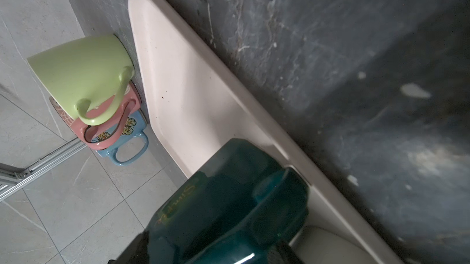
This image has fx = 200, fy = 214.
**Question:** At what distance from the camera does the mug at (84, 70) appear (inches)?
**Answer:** About 9.4in from the camera.

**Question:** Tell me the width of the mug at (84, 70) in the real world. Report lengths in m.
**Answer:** Something like 0.102m.

